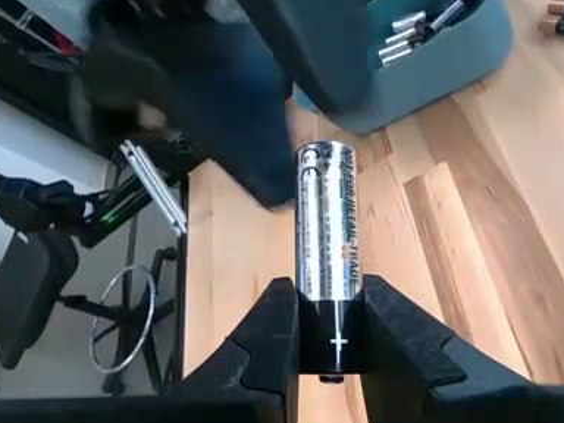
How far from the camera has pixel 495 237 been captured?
0.36 meters

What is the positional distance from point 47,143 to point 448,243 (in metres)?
2.96

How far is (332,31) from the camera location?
89mm

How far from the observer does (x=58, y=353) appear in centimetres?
243.5

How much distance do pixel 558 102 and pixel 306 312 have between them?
14.36 inches

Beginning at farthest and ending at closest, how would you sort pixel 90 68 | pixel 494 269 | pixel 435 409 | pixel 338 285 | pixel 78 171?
pixel 78 171, pixel 494 269, pixel 90 68, pixel 338 285, pixel 435 409

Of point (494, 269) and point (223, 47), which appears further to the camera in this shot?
point (494, 269)

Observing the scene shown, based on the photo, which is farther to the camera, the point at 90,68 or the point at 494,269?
the point at 494,269

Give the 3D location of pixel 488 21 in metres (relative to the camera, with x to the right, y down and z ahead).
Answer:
(0.165, -0.152, 0.378)

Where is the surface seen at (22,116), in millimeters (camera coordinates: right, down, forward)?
(-1532, -561, 2794)

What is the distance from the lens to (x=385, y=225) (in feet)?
1.43

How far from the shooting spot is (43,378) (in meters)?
2.44

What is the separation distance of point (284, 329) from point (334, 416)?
13.79 inches

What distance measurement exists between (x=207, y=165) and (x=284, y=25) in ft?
2.04

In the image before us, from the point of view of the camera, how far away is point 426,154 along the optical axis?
437 mm

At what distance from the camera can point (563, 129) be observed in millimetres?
359

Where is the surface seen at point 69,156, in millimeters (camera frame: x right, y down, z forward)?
(-1322, -344, 2952)

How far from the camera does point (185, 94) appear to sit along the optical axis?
129 mm

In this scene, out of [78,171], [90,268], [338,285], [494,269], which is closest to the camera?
[338,285]

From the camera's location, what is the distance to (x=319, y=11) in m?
0.09

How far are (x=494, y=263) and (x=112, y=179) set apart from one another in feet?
10.04

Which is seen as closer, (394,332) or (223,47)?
(394,332)

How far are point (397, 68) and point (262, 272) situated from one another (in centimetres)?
25.3
